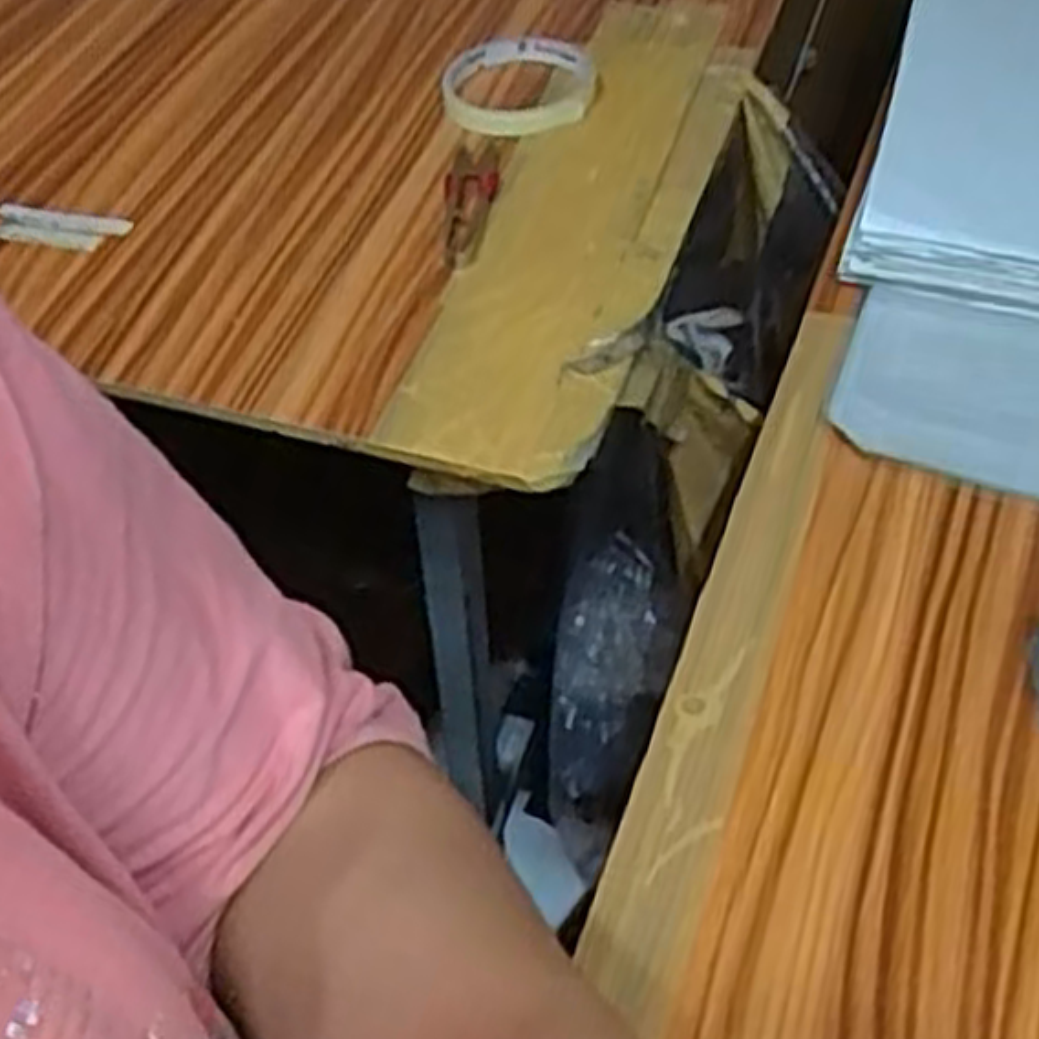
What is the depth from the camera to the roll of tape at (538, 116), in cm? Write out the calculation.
Opposite edges: (439, 87), (595, 87)
Physical size parallel to the image plane ≈ 8.7 cm
Size in the image = 595 - 439 = 156 px
Focal length ≈ 1320 px
Depth = focal length × physical size / size in the image = 1320 × 8.7 / 156 = 73.6 cm
